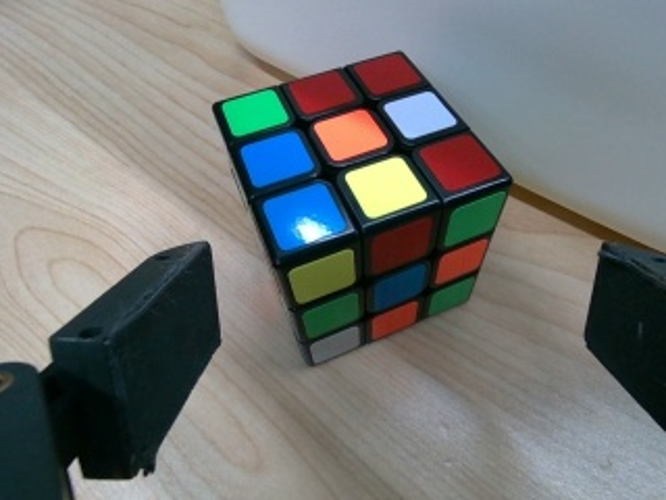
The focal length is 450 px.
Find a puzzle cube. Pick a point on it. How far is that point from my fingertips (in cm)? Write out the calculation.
Where the fingertips would meet: at (400, 284), depth ≈ 11.2 cm
Puzzle cube: at (373, 182), depth ≈ 9.9 cm
Forward = object depth − fingertip depth = 9.9 − 11.2 = -1.3 cm
Right of the fingertips ≈ -0.7 cm
Down from the fingertips ≈ -2.3 cm
Straight-line distance = √(forward² + right² + down²) = √((-1.3)² + (-0.7)² + (-2.3)²) = 2.7 cm
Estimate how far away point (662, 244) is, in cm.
14.0
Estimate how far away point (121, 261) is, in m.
0.157
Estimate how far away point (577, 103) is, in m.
0.121
